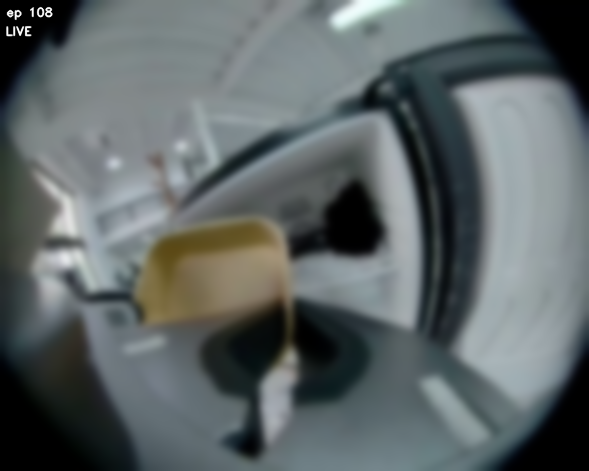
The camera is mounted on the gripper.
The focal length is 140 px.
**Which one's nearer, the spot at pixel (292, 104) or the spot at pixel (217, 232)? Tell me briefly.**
The spot at pixel (217, 232) is nearer.

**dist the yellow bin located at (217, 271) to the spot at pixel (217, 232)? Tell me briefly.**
That's roughly 44 mm.

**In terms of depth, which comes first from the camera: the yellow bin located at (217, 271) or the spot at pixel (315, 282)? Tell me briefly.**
The yellow bin located at (217, 271) is the nearer one.

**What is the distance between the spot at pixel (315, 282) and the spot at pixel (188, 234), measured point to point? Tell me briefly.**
I'd say 204 mm.

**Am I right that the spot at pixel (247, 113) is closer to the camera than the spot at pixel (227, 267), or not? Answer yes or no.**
No

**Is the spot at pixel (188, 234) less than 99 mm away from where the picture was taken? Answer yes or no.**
No

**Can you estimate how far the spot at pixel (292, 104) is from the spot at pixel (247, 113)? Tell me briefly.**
Looks like 1079 mm.

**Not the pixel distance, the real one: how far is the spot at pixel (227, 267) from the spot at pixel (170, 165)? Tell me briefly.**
~6561 mm

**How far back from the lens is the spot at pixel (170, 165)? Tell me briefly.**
Maybe 4001 mm.

